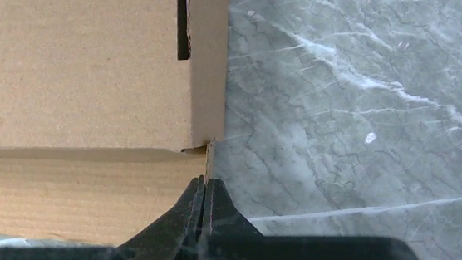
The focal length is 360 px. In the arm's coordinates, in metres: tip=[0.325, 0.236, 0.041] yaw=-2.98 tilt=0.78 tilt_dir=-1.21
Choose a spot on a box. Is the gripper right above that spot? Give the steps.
Box: pixel (46, 51)
Going straight down, the gripper lands at: (223, 173)
Error right in the image ≈ -0.054 m
Error up in the image ≈ 0.053 m
Image right, in the arm's axes = (cos(yaw), sin(yaw)) = (cos(-2.98), sin(-2.98)) = (-0.987, -0.161)
Image up, in the arm's axes = (-sin(yaw), cos(yaw)) = (0.161, -0.987)
Move = error right × image right + error up × image up = -0.054 × (-0.987, -0.161) + 0.053 × (0.161, -0.987) = (0.062, -0.044) m
Goal = tip + move = (0.325, 0.236) + (0.062, -0.044) = (0.387, 0.192) m
Distance to move = √(0.062² + (-0.044)²) = 0.076 m
Lined up (within 0.02 m)? 0.076 ≥ 0.02, so no
